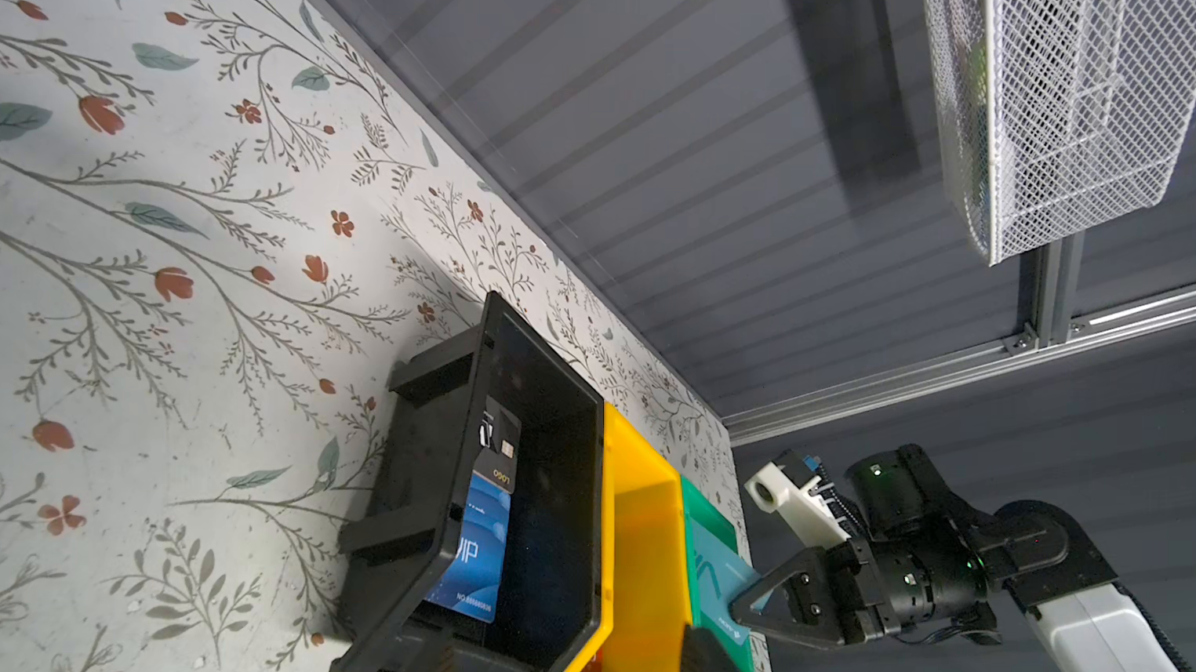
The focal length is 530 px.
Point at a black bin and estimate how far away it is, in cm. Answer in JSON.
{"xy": [416, 532], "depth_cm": 22.5}
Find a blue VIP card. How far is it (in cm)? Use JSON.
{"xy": [463, 591], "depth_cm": 28.9}
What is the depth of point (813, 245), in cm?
59.2
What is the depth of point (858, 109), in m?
0.471
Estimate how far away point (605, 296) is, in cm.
65.8
